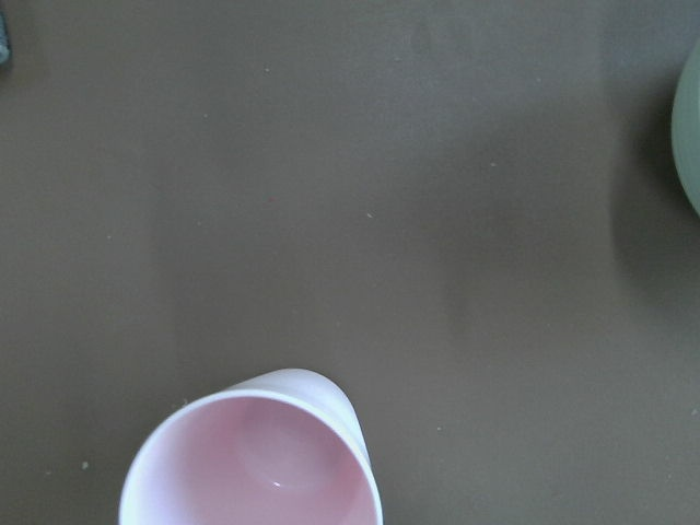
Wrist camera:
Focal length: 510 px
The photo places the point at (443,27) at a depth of 22.6 centimetres.
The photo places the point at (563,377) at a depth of 22.2 centimetres.
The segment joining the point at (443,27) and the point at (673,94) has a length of 10.4 centimetres.
